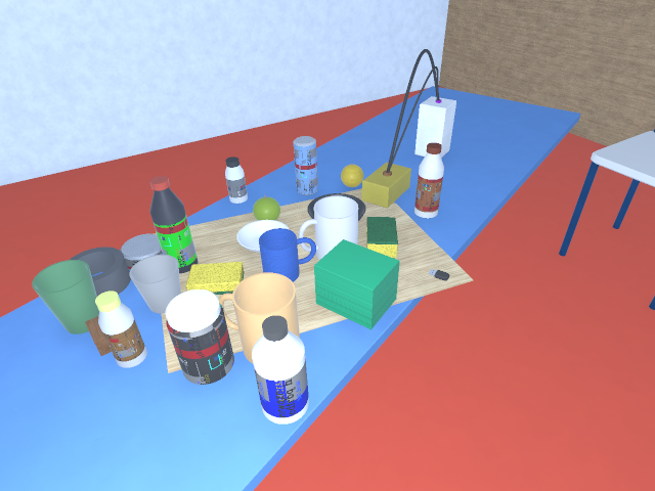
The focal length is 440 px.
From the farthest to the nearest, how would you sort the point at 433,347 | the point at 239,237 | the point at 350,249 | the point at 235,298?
the point at 433,347 → the point at 239,237 → the point at 350,249 → the point at 235,298

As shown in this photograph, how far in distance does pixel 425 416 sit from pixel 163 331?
866mm

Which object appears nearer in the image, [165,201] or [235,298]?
[235,298]

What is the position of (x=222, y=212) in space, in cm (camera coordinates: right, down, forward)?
(-24.5, -7.8, 102.9)

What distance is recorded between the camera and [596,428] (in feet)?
4.091

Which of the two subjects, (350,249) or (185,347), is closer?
(185,347)

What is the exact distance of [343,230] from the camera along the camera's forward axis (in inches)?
31.90

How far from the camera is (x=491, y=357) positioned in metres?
1.455

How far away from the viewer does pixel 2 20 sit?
2172 millimetres

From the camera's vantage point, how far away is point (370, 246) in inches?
33.63

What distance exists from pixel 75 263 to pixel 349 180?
0.611 metres

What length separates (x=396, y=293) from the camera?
766 millimetres

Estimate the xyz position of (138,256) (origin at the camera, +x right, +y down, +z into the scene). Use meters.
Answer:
(-0.359, 0.020, 0.839)

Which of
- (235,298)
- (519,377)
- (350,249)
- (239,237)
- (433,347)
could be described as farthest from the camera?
(433,347)

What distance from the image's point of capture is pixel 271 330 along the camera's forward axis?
1.694ft

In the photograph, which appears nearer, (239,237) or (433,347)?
(239,237)

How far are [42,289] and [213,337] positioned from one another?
32.1 centimetres

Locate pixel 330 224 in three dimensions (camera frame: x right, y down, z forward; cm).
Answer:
(0.5, -3.8, 80.2)

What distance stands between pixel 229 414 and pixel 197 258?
0.359m

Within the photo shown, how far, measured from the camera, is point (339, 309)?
0.741 metres

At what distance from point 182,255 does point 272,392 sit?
0.382 meters

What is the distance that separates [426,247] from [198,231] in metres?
0.489

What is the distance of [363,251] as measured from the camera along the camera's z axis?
29.41 inches
